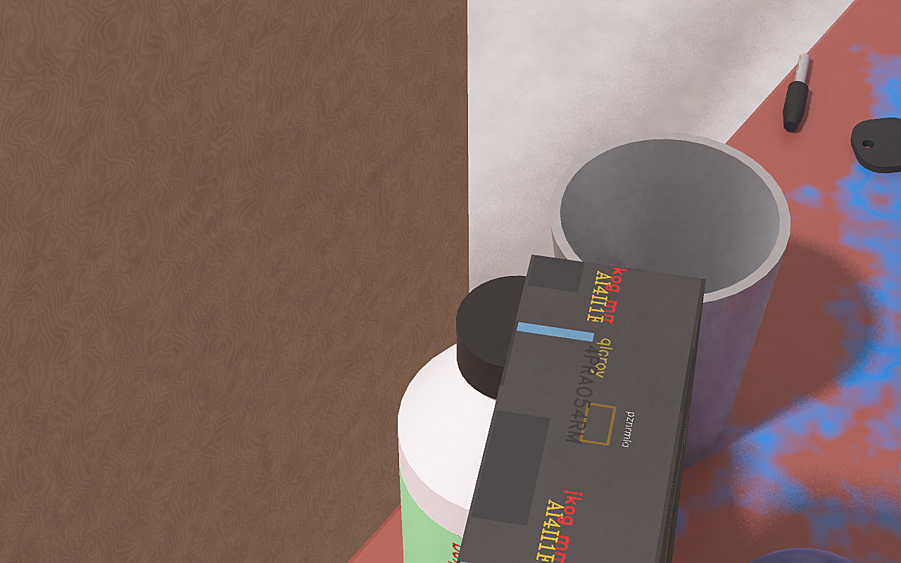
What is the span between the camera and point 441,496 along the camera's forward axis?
0.518m

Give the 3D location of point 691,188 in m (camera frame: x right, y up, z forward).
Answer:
(0.071, 0.027, 0.614)

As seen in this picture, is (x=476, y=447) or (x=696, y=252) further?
(x=696, y=252)

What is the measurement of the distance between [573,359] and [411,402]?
11.8 cm

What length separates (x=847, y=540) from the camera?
616 millimetres

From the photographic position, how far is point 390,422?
1336 mm

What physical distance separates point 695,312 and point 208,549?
0.809 metres

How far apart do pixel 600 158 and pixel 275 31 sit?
1.446ft

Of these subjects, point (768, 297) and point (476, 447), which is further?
point (768, 297)

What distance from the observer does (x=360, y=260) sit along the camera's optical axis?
1200mm

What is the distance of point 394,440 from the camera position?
4.446 feet

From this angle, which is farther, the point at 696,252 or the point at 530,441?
the point at 696,252

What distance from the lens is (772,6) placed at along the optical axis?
6.188 feet

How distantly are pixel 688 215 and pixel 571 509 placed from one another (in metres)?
0.240

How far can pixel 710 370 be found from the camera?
59.2cm

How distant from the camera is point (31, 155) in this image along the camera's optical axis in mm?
893

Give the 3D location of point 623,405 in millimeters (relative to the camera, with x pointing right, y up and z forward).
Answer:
(34, -24, 411)

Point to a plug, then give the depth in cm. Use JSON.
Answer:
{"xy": [796, 96], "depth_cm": 73.5}
